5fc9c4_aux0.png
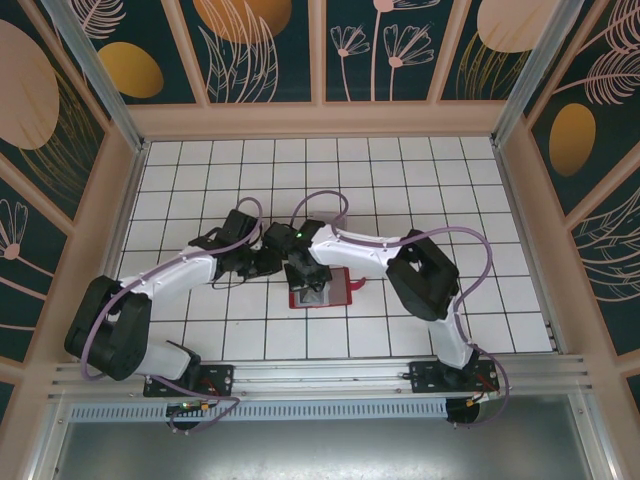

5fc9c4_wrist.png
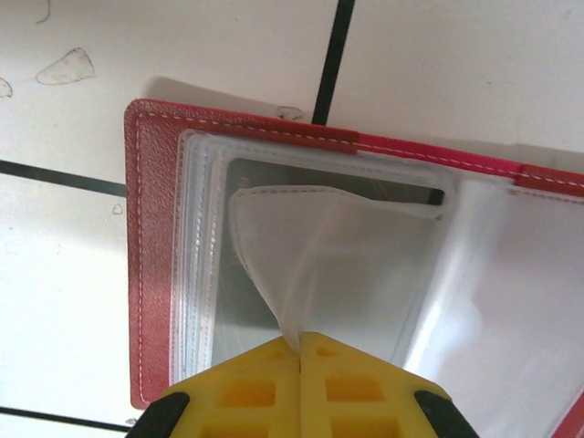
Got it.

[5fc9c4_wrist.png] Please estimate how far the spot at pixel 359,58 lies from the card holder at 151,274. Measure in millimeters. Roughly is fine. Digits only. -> 83
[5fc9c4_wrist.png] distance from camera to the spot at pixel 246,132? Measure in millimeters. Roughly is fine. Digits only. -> 92
